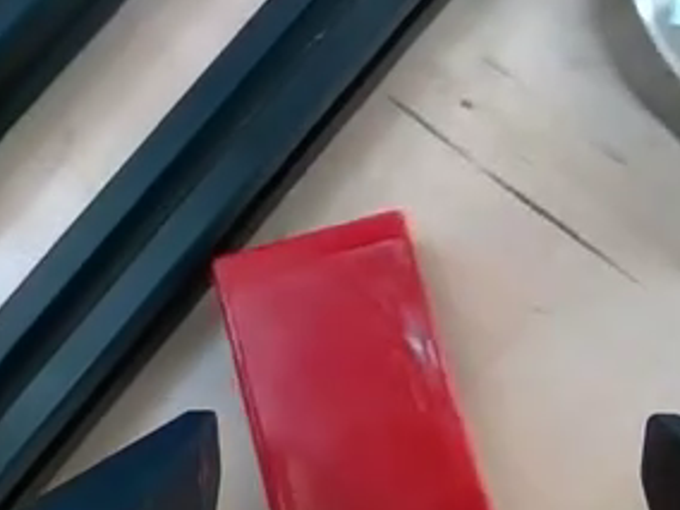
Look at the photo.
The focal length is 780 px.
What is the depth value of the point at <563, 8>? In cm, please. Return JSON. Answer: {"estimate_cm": 16.7}
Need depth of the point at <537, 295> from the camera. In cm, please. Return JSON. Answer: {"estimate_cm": 15.1}
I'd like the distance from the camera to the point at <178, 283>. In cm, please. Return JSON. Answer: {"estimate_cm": 14.4}
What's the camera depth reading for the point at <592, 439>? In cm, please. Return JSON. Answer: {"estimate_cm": 14.3}
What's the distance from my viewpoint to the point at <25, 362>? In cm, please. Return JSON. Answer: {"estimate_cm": 14.1}
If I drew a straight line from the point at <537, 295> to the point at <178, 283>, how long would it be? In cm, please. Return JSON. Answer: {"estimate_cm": 6.9}
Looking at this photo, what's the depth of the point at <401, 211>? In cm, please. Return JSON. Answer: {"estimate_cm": 14.2}
